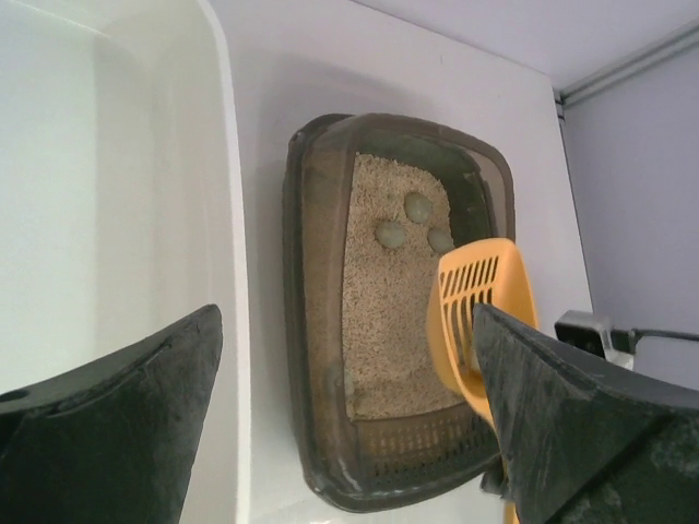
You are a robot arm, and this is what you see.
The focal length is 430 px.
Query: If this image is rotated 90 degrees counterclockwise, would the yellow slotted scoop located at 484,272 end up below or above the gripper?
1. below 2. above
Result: 2
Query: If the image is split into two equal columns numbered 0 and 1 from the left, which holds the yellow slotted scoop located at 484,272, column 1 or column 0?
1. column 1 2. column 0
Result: 1
